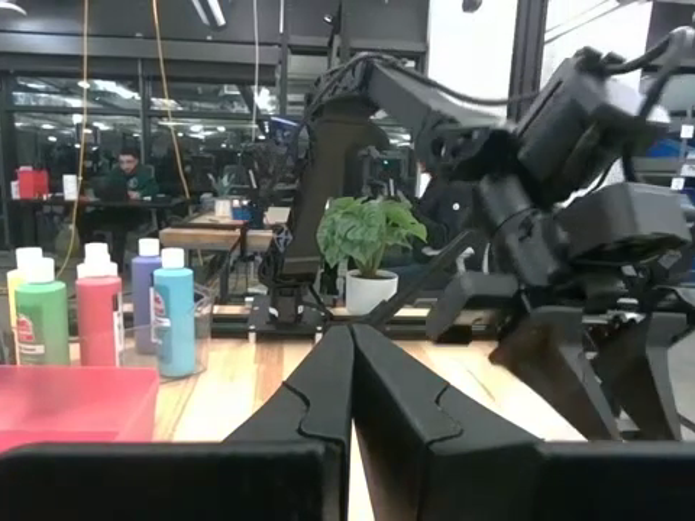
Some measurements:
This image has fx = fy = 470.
- Can you tell if pixel [618, 374] is more than 47 cm away from the camera? Return a boolean.
- False
- Can you tell if pixel [498, 178] is more than 50 cm away from the camera? Return a boolean.
- False
- Can you tell if pixel [637, 22] is more than 300 cm away from the camera? Return a boolean.
- True
- Can you tell if pixel [349, 418] is more than 4 cm away from the camera? Return a boolean.
- True
